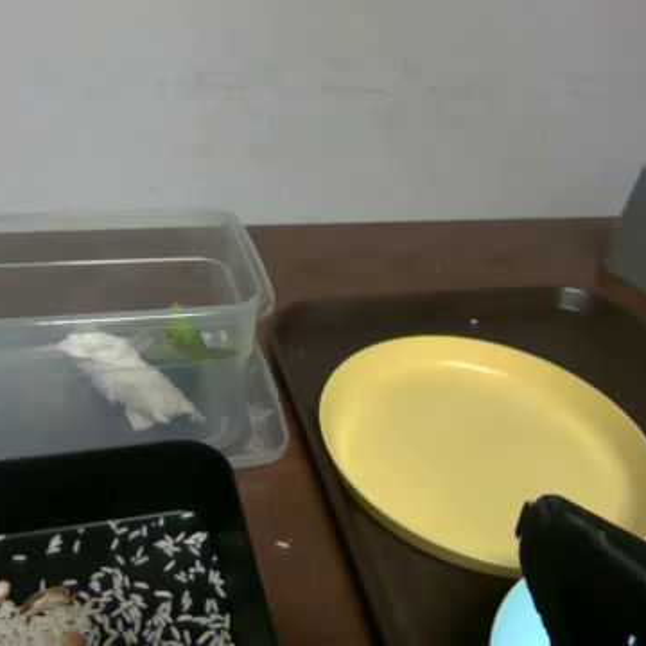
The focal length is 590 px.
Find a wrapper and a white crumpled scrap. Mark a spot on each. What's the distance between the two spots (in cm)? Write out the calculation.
Wrapper: at (187, 336), depth: about 28.1 cm
White crumpled scrap: at (124, 366), depth: about 28.3 cm
Difference across the image: about 3.4 cm
Depth difference = 28.3 - 28.1 = 0.2 cm
Total distance = sqrt(difference across the image^2 + depth difference^2) = sqrt(3.4^2 + 0.2^2) = 3.4 cm
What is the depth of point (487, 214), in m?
0.664
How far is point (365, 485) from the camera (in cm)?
31.5
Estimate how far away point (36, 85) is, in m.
0.515
